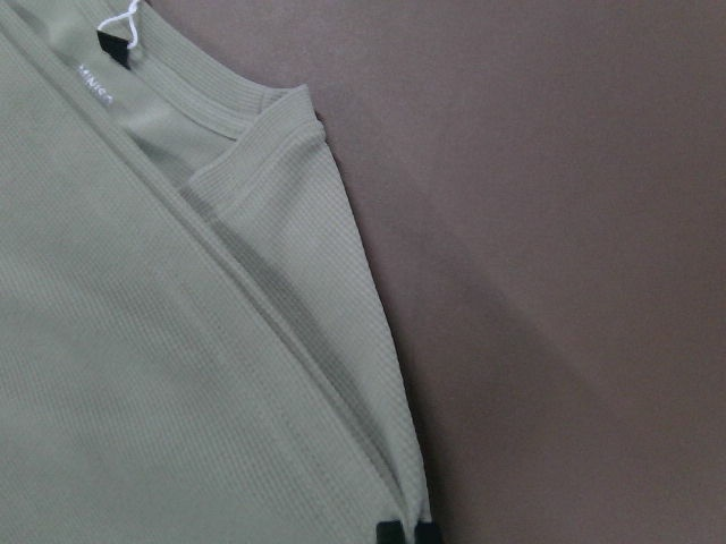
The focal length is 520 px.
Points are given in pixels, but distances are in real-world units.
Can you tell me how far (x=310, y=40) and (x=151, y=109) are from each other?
0.075 metres

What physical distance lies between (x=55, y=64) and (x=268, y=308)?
15.2 cm

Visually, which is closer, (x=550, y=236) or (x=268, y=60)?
(x=550, y=236)

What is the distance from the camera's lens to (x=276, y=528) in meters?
0.187

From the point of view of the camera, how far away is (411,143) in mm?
212

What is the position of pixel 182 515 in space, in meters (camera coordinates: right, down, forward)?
(-0.069, 0.093, 0.198)

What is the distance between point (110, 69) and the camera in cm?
23.4

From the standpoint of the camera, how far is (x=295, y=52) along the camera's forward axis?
22.4 centimetres

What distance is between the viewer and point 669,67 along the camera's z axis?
0.203 m

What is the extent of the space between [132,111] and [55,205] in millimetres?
53

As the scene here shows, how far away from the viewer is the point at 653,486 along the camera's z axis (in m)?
0.183

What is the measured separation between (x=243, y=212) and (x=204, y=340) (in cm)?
5.4

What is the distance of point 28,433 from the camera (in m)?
0.215

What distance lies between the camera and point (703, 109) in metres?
0.199

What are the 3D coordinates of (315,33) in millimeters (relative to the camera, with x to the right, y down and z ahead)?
(-21, -101, 224)

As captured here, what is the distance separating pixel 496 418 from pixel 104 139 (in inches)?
7.82

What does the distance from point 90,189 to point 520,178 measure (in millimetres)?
179

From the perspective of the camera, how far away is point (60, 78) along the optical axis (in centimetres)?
23.4

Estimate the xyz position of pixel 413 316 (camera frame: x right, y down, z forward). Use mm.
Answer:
(19, 18, 203)

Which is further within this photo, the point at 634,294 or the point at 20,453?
the point at 20,453
